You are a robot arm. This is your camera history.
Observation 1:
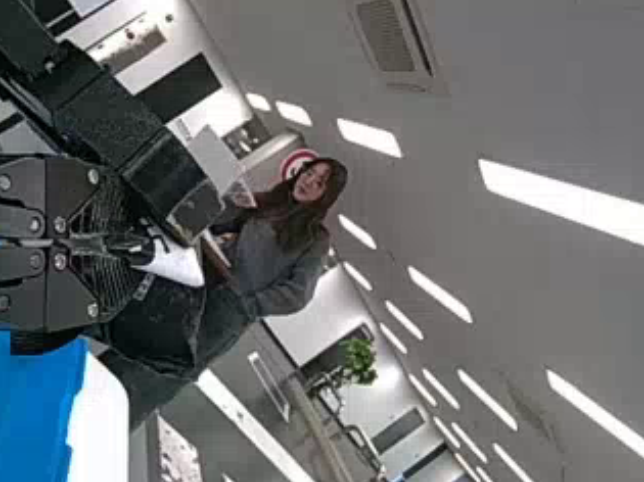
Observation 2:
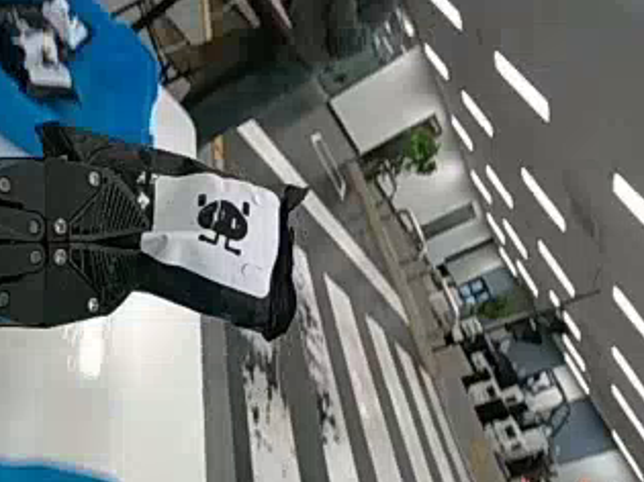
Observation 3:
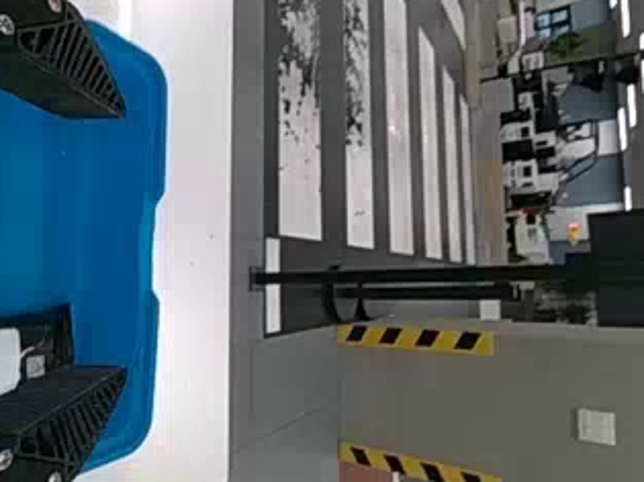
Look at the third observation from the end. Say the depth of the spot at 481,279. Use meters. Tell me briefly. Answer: 4.24 m.
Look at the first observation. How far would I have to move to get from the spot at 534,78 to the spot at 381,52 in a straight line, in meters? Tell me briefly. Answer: About 1.33 m apart.
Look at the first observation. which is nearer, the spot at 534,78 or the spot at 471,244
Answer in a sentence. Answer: The spot at 534,78 is the nearer one.
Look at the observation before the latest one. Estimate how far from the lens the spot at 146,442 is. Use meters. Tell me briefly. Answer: Estimated at 0.43 m.
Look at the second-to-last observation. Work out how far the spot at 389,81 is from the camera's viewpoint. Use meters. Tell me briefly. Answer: Approximately 7.65 m.
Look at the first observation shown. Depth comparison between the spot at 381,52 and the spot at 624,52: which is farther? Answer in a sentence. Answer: The spot at 381,52 sits farther back.
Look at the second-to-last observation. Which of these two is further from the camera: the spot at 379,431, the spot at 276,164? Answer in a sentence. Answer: The spot at 276,164 is further.
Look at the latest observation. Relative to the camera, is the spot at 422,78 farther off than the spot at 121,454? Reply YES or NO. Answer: YES
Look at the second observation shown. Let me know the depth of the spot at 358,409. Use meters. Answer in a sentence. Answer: Its depth is about 3.30 m.
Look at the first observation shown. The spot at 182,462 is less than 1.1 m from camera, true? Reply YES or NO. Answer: NO
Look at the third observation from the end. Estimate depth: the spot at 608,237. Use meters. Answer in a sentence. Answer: I'd estimate 2.60 m.
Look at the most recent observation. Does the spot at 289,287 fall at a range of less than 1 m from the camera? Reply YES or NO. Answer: NO
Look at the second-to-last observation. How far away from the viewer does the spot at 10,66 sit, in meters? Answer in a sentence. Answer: That's 0.46 m.
